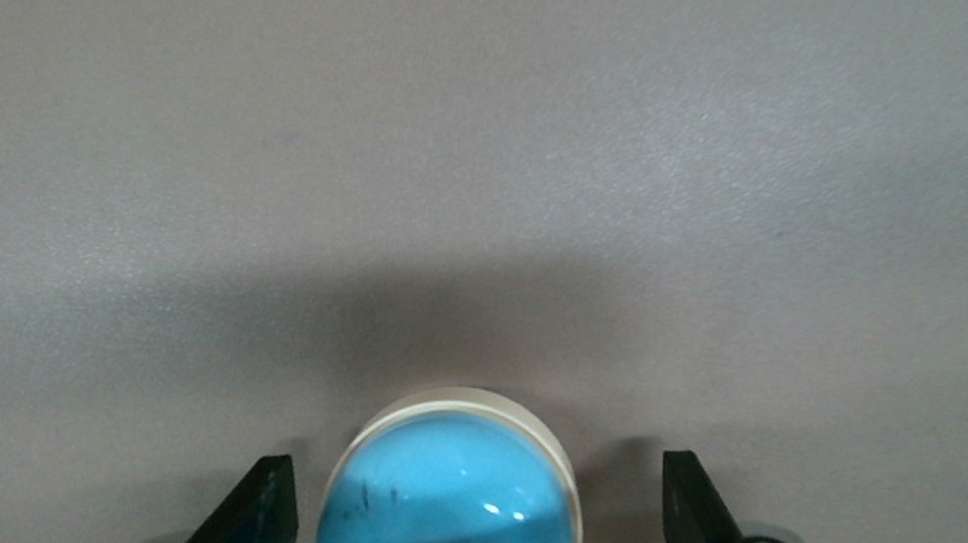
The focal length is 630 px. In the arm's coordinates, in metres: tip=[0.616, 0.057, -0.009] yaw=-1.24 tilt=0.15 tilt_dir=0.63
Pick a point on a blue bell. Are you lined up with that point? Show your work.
Blue bell: at (447, 516)
Going straight down, the gripper lands at: (478, 464)
Offset right in the picture ≈ -0.003 m
Offset up in the picture ≈ 0.002 m
Picture right, in the arm's axes = (cos(yaw), sin(yaw)) = (cos(-1.24), sin(-1.24)) = (0.325, -0.946)
Picture up, in the arm's axes = (-sin(yaw), cos(yaw)) = (0.946, 0.325)
Move = offset right × picture right + offset up × picture up = -0.003 × (0.325, -0.946) + 0.002 × (0.946, 0.325) = (0.001, 0.003) m
New position = tip + move = (0.616, 0.057) + (0.001, 0.003) = (0.617, 0.060) m
Distance to move = √(0.001² + 0.003²) = 0.003 m
Lined up (within 0.02 m)? 0.003 < 0.02, so yes
